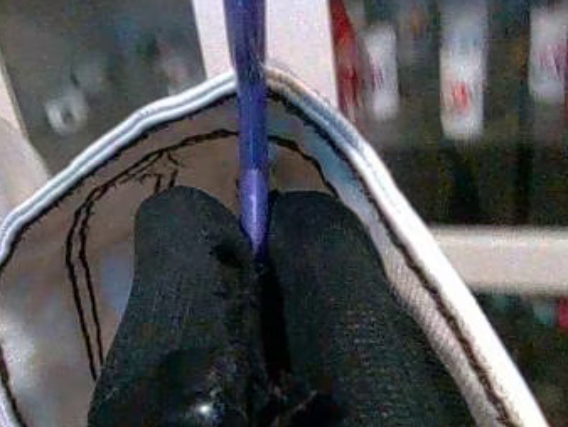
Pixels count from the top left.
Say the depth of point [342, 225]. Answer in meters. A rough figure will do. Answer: 0.08 meters
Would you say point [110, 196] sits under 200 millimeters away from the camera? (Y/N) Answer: Y
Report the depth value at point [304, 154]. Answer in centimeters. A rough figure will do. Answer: 10 centimeters
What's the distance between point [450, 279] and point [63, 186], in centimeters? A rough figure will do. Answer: 6 centimeters
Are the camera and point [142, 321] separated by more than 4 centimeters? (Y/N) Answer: Y
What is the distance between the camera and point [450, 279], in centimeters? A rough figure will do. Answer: 9 centimeters
